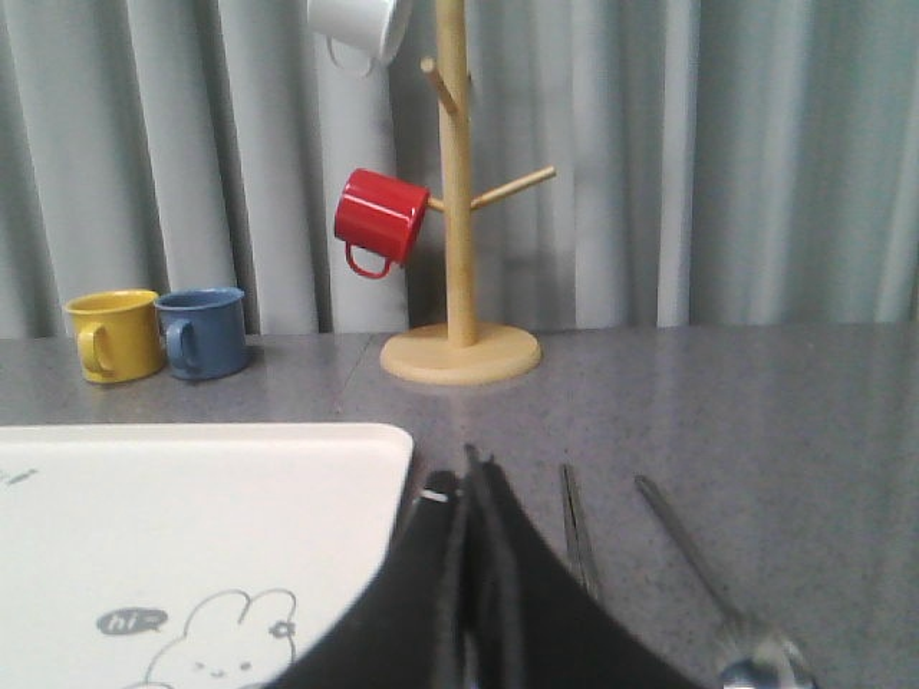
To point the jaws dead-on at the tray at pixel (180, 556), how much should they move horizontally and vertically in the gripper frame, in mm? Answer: In the tool frame, pointing the fingers straight at the tray at pixel (180, 556) calls for a shift of 146 millimetres to the left and 168 millimetres down.
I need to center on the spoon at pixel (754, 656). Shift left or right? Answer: Right, that's it.
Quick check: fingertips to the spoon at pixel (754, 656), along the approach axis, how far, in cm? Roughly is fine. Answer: 13 centimetres in the pointing direction.
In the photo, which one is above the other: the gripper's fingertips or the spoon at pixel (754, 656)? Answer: The gripper's fingertips appear above the spoon at pixel (754, 656) in the photo.
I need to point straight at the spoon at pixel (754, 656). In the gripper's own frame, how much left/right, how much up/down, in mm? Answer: Move 117 millimetres to the right and 155 millimetres down.
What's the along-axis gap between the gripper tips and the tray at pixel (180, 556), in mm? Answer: 203 millimetres or so.
